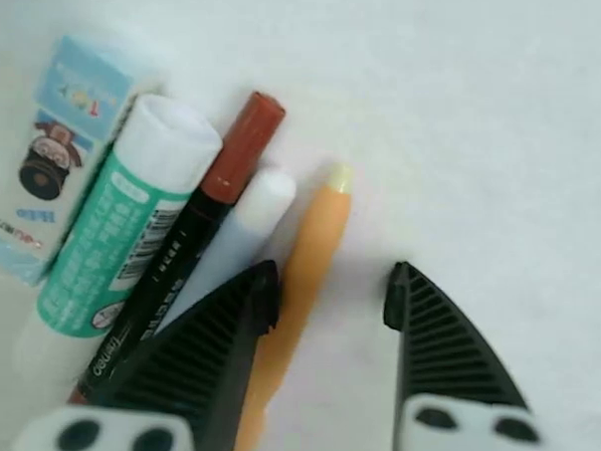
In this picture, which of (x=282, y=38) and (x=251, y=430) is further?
(x=251, y=430)

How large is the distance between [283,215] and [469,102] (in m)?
0.051

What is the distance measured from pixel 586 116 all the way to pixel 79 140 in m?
0.112

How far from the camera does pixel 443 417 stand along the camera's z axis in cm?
7.8

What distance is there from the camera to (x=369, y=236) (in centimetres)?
11.8

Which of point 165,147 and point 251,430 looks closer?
point 165,147

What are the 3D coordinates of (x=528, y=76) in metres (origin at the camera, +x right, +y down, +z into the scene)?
(0.049, -0.032, 0.098)

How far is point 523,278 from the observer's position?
0.396ft

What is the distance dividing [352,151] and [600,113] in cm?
5.5

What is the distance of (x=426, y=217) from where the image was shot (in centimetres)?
11.4

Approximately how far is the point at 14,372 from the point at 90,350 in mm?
42

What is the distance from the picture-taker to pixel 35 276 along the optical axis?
11.6 centimetres

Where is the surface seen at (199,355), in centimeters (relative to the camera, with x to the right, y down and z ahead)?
(-2.1, 2.7, 9.4)

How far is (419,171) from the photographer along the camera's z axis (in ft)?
0.357

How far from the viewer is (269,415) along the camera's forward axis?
150 millimetres

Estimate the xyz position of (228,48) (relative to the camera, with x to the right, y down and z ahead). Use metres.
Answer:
(-0.016, -0.038, 0.098)

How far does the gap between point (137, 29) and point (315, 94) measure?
0.041 m

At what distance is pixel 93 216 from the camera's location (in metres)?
0.102

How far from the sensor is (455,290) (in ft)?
0.405

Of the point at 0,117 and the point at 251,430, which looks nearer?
the point at 0,117

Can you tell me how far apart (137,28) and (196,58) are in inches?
0.53
